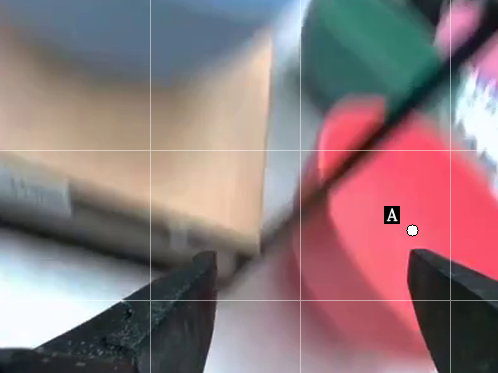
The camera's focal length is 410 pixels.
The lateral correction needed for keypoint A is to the right.
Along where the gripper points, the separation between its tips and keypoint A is 0.153 m.
